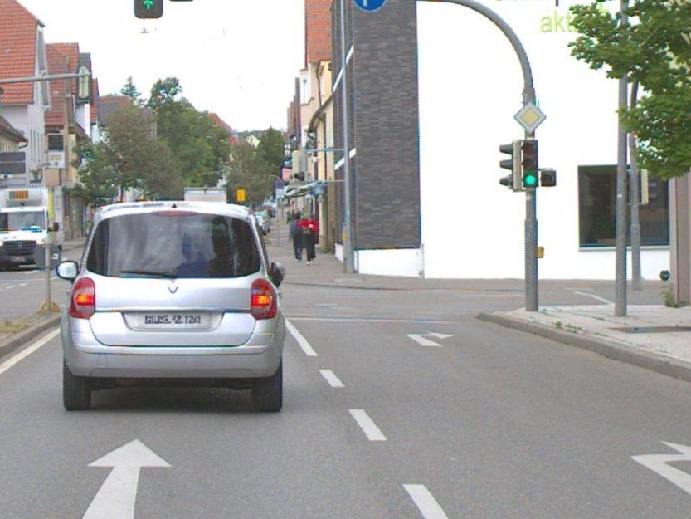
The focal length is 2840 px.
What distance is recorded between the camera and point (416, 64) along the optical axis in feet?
258

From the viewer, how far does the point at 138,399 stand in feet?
67.8

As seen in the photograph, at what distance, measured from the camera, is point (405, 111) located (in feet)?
257

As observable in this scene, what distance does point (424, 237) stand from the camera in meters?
78.5

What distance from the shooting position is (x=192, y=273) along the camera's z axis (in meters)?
20.4

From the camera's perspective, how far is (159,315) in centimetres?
2027

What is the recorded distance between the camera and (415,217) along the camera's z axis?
258 feet

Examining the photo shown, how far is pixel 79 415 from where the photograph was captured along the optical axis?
73.0 feet

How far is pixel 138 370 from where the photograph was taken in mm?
20254
